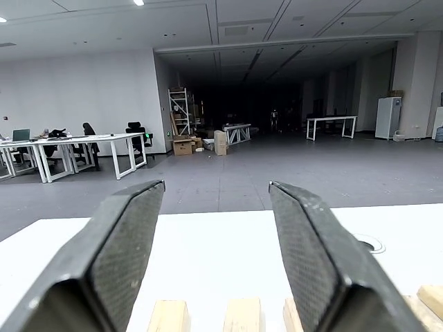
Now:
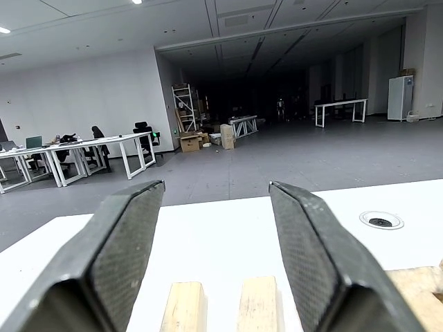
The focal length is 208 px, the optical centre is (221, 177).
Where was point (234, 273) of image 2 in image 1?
[220, 291]
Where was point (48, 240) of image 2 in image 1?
[30, 244]
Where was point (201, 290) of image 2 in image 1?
[185, 309]
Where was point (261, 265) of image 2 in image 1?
[247, 284]
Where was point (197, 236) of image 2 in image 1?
[185, 250]
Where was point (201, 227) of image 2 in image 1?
[189, 239]
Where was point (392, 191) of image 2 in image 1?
[376, 213]
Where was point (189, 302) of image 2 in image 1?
[173, 322]
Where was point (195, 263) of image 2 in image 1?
[181, 279]
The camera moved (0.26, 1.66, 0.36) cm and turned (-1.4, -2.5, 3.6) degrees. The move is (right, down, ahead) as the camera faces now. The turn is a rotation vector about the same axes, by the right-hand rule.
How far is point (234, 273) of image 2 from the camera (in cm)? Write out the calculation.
Same point in image 1: (220, 291)
Lens distortion: small
Without the rotation = (220, 291) rotated by (1.4, 2.5, -3.6) degrees = (236, 284)
Parallax in y = 284 - 273 = 11 px
Pixels from centre = 284 - 177 = 107 px
Depth = (focal length * move down - pixels from centre * move ahead) / parallax = (208 * 1.66 - 107 * 0.36) / 11 = (345.28 - 38.52) / 11 = 306.76 / 11 = 27.9 cm
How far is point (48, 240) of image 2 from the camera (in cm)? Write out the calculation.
Same point in image 1: (30, 244)
Lens distortion: small
Without the rotation = (30, 244) rotated by (1.4, 2.5, -3.6) degrees = (52, 247)
Parallax in y = 247 - 240 = 7 px, too small to triangulate
Depth by eye: about 41.4 cm
